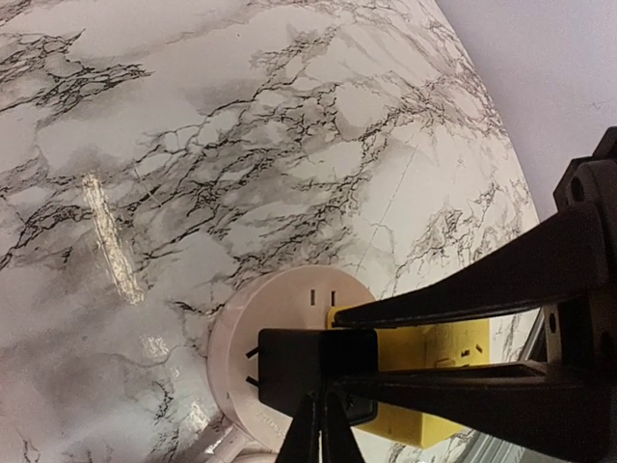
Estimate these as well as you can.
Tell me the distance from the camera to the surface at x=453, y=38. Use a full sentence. The surface at x=453, y=38 lies at roughly 47.1 cm from the camera.
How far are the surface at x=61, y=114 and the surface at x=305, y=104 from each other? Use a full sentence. The surface at x=305, y=104 lies at a distance from the surface at x=61, y=114 of about 16.2 cm.
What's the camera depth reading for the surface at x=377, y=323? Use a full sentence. From the viewpoint of this photo, the surface at x=377, y=323 is 8.7 cm away.
